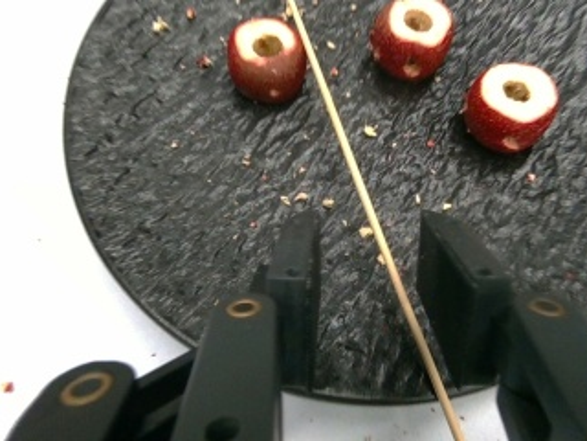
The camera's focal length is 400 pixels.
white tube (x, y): no white tube visible
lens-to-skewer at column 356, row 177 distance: 14.0 cm
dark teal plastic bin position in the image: not in this picture
